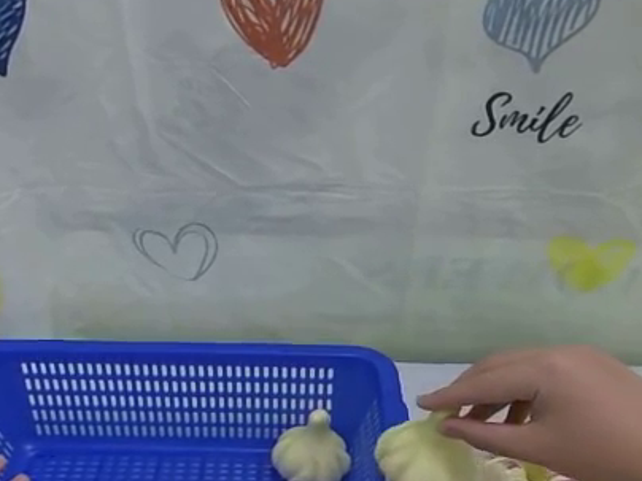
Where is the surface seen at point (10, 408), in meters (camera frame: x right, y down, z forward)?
(-0.255, 0.152, 0.597)

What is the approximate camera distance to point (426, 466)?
42.4 cm

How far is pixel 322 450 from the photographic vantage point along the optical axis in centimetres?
55.7

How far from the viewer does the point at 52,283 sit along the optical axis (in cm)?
71.9

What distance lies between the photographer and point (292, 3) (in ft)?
1.897

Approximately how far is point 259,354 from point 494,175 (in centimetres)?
26.6

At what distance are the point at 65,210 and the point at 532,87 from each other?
0.416 m

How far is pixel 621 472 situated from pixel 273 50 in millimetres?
421

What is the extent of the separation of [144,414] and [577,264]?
1.397 feet

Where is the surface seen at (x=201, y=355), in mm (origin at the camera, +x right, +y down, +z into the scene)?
(-97, 104, 602)

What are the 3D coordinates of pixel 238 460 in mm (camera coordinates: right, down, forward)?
(-70, 205, 606)

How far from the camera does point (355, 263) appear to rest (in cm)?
72.7

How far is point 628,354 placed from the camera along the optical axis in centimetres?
75.7

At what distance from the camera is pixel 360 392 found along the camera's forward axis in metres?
0.584

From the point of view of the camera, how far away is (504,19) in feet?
1.917

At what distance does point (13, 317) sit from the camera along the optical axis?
0.685 m
